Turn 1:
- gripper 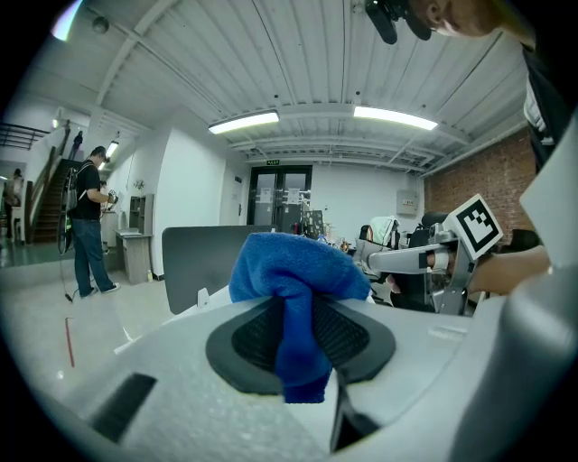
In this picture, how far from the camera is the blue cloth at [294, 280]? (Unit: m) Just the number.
0.09

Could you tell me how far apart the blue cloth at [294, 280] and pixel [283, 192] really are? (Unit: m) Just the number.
3.90

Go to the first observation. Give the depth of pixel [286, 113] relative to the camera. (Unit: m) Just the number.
1.75

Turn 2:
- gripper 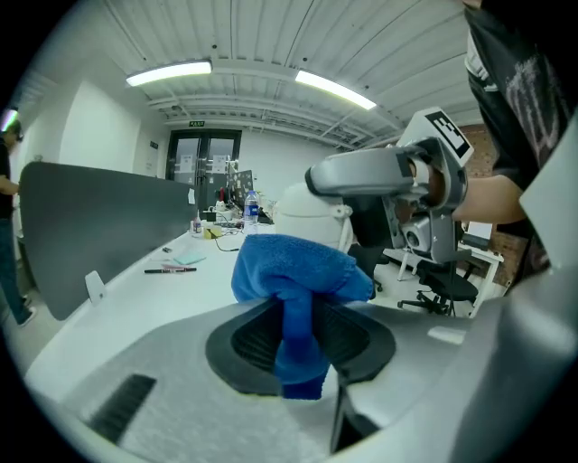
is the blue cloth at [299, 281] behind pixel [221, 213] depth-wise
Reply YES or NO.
NO

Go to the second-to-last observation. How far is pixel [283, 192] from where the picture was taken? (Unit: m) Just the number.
3.82

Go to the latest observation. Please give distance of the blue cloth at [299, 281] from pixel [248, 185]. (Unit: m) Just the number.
1.06

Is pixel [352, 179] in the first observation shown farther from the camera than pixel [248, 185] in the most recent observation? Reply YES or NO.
YES

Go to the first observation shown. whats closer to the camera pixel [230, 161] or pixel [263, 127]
pixel [263, 127]

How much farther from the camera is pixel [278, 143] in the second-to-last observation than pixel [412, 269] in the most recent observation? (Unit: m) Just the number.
0.73

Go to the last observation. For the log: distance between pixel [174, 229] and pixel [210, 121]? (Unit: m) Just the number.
3.24

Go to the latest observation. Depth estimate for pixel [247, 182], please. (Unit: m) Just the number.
1.01

